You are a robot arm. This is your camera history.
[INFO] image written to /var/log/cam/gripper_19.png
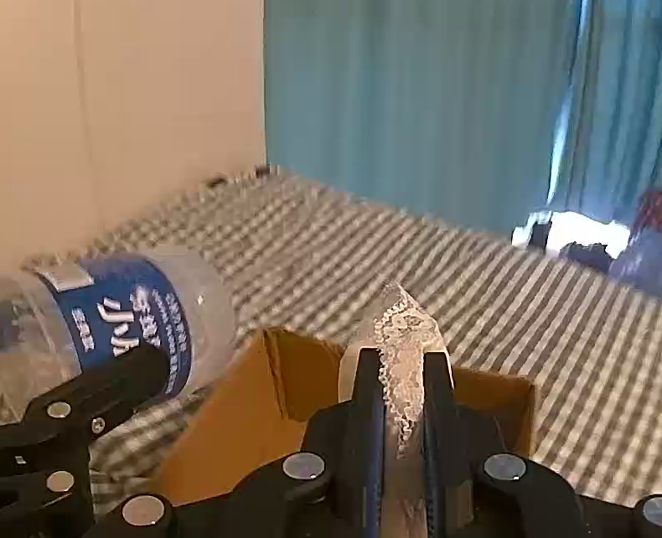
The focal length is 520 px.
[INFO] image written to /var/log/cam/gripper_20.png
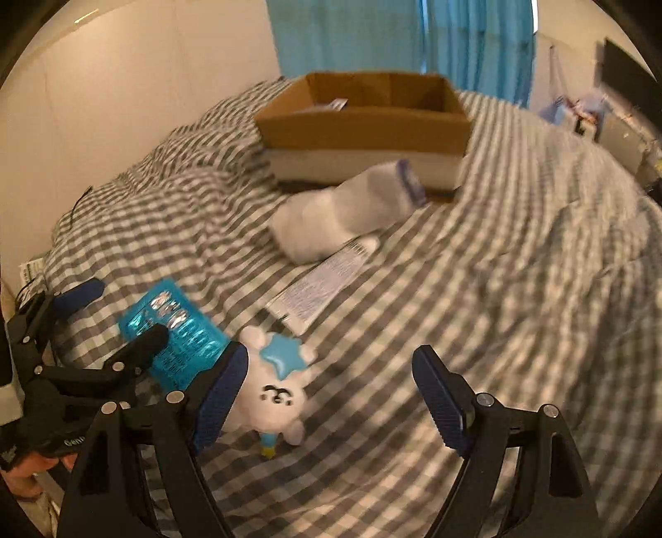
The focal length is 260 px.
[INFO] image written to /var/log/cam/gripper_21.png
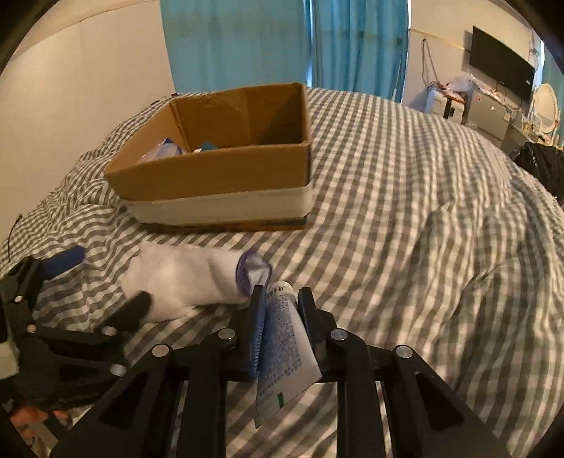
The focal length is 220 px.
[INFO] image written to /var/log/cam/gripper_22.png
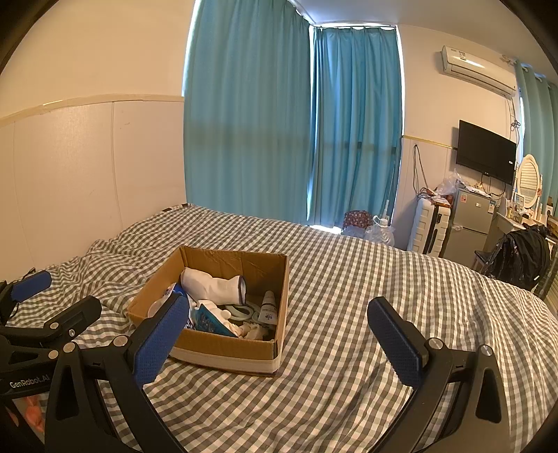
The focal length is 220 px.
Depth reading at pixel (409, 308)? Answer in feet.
The range from the camera to pixel (409, 308) is 1.1 feet.
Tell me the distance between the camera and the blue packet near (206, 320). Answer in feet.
The blue packet near (206, 320) appears at a camera distance of 1.0 feet.
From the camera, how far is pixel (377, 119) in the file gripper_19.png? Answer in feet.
Pixel (377, 119) in the file gripper_19.png is at a depth of 4.0 feet.
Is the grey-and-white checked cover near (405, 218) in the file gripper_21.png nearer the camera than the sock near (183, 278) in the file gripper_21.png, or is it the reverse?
In the depth comparison of the grey-and-white checked cover near (405, 218) in the file gripper_21.png and the sock near (183, 278) in the file gripper_21.png, the closer one is the sock.
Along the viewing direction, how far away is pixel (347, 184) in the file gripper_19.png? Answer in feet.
Seen from the camera, pixel (347, 184) in the file gripper_19.png lies at a depth of 4.1 feet.
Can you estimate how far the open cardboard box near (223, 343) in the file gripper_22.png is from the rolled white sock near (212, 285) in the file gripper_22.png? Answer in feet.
The 3D distance between the rolled white sock near (212, 285) in the file gripper_22.png and the open cardboard box near (223, 343) in the file gripper_22.png comes to 0.5 feet.
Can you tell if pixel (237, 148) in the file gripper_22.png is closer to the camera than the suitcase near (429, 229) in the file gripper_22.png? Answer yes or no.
Yes
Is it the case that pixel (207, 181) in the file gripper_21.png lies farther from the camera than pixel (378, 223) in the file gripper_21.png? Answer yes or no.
No
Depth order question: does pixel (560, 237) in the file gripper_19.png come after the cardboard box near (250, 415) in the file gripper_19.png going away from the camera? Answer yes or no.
Yes
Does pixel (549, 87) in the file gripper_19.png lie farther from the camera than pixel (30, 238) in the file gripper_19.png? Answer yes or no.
Yes
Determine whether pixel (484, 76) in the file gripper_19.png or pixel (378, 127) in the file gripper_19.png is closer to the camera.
Of pixel (484, 76) in the file gripper_19.png and pixel (378, 127) in the file gripper_19.png, the one in front from the camera's view is pixel (378, 127) in the file gripper_19.png.
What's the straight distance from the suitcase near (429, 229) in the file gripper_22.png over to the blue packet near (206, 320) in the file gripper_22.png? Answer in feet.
The 3D distance between the suitcase near (429, 229) in the file gripper_22.png and the blue packet near (206, 320) in the file gripper_22.png comes to 5.7 feet.
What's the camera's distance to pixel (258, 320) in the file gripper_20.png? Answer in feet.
Pixel (258, 320) in the file gripper_20.png is at a depth of 0.6 feet.
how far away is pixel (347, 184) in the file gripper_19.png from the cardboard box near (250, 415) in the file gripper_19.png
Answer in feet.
Between the cardboard box near (250, 415) in the file gripper_19.png and pixel (347, 184) in the file gripper_19.png, the distance is 3.0 feet.
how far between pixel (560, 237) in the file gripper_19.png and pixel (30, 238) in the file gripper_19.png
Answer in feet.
As the crow flies, pixel (560, 237) in the file gripper_19.png to pixel (30, 238) in the file gripper_19.png is 6.6 feet.
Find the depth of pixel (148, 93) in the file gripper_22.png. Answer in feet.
Pixel (148, 93) in the file gripper_22.png is at a depth of 1.9 feet.
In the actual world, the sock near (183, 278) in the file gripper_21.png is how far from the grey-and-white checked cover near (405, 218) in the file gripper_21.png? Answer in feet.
The segment joining the sock near (183, 278) in the file gripper_21.png and the grey-and-white checked cover near (405, 218) in the file gripper_21.png has a length of 0.7 feet.
